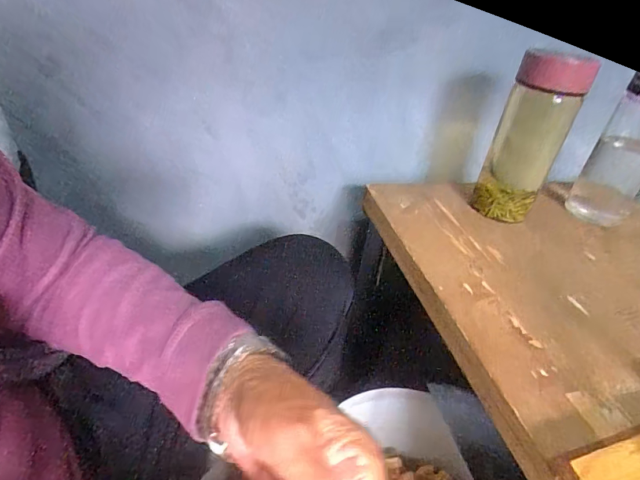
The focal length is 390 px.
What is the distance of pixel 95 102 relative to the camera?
0.481m

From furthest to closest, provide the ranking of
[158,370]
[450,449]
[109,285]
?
[450,449] > [109,285] > [158,370]

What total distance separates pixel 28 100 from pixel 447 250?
517 mm

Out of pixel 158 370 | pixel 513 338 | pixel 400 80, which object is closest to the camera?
pixel 158 370

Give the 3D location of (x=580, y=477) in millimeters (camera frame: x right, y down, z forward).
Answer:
(142, 129, 214)

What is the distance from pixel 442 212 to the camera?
0.463 m

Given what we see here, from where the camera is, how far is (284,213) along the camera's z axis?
0.601m

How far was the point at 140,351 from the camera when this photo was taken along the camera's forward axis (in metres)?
0.258

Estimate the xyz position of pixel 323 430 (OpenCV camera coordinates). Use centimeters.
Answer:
(0.2, 9.5, 19.7)

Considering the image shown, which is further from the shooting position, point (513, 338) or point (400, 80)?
point (400, 80)

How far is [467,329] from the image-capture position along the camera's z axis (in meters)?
0.320

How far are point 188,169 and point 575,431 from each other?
0.507 m

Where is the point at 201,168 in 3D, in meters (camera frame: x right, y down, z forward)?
(-0.165, -0.099, 0.549)

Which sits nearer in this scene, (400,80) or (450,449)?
(450,449)

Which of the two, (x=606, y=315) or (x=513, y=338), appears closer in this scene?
(x=513, y=338)

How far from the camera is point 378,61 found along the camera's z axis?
1.611 feet

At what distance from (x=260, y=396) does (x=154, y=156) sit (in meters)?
0.431

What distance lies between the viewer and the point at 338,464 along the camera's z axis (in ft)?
0.627

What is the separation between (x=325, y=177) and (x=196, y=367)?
37.6cm

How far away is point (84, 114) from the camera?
48.7cm

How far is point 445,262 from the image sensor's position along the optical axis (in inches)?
15.21

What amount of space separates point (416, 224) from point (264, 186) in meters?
0.235

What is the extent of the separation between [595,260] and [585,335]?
0.415 feet
